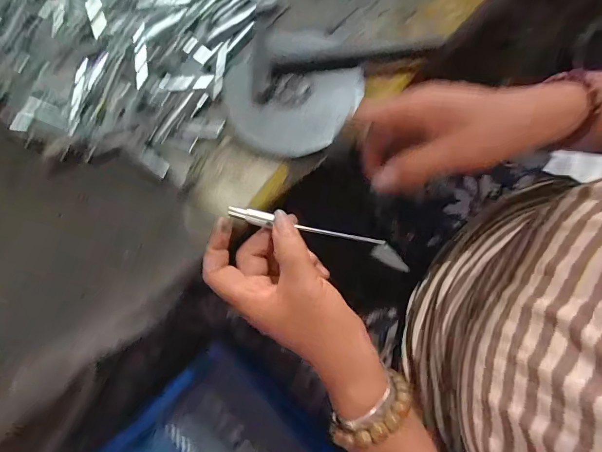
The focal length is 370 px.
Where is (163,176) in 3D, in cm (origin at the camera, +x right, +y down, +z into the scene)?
(-12.5, -4.5, 33.8)

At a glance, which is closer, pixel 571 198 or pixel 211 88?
pixel 571 198

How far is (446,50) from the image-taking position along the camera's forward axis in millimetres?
338

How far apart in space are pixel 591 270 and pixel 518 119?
113mm

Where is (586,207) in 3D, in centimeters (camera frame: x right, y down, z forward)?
(20.5, -1.3, 26.6)

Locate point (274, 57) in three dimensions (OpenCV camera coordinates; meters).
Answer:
(-0.025, -0.159, 0.350)

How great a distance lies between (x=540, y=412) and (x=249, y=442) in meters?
0.492

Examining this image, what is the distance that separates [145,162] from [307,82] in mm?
166

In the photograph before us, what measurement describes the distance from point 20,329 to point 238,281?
19.5cm

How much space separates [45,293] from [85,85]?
0.622 ft

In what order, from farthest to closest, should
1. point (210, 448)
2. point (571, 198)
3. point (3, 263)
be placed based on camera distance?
point (210, 448) → point (3, 263) → point (571, 198)

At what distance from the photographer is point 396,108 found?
0.276m

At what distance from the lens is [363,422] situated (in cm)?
26.0

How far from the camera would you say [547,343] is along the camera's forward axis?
233 millimetres

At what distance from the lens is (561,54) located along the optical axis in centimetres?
94.5

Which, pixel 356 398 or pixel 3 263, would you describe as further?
pixel 3 263

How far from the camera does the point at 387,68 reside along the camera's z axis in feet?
1.145

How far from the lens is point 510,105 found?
0.881 feet

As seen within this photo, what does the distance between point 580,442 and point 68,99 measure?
0.447 m

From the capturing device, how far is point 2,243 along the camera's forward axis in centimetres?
33.6

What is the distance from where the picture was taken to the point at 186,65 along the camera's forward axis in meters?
0.348

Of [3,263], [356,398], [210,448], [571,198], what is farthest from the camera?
[210,448]

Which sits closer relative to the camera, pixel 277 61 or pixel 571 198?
pixel 571 198
